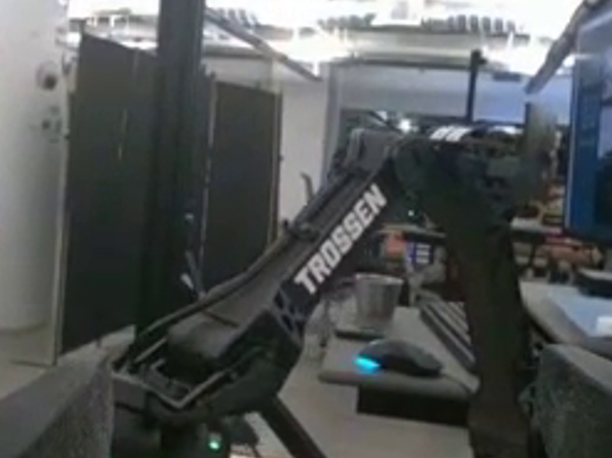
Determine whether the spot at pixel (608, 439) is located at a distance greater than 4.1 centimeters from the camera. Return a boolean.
true
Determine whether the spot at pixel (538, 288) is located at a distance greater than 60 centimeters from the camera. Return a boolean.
true
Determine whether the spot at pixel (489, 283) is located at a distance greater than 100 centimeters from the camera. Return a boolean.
false
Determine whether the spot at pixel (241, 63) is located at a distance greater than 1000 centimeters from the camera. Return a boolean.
false
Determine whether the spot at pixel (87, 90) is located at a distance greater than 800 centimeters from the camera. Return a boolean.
false
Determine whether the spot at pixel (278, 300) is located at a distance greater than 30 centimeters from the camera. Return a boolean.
true
